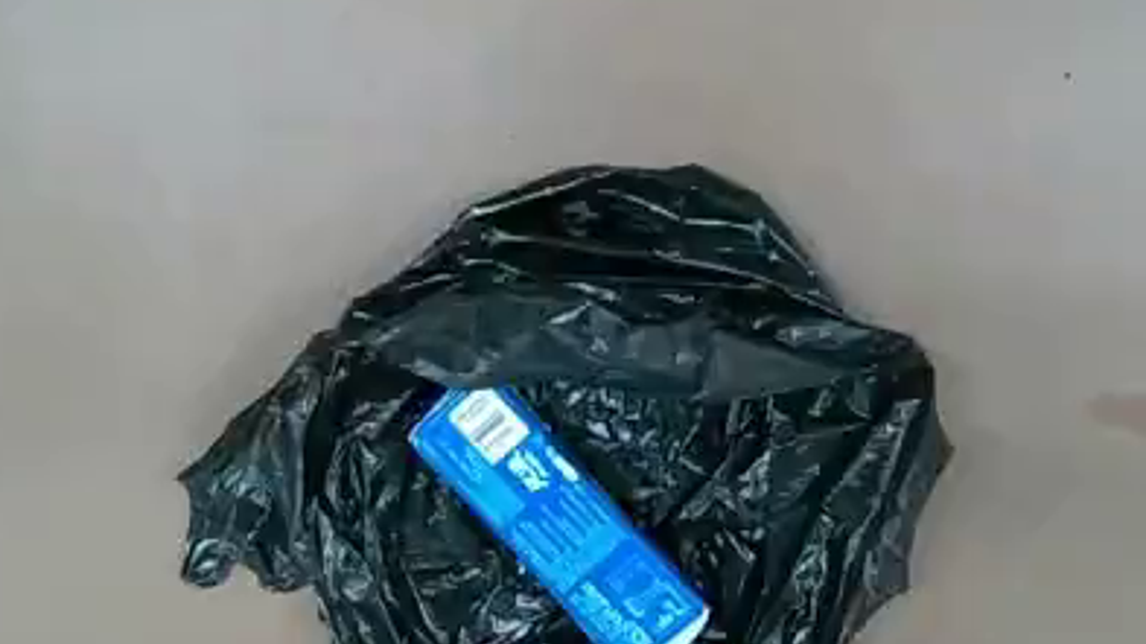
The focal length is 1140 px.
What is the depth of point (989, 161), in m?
0.616
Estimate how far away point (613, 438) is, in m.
0.632
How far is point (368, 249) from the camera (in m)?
0.618
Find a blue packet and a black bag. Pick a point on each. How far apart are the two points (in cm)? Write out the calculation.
Blue packet: at (558, 531), depth ≈ 58.4 cm
Black bag: at (815, 441), depth ≈ 62.7 cm
Difference across the image ≈ 14.6 cm
Depth difference = 62.7 − 58.4 = 4.3 cm
Total distance = √(difference across the image² + depth difference²) = √(14.6² + 4.3²) = 15.2 cm
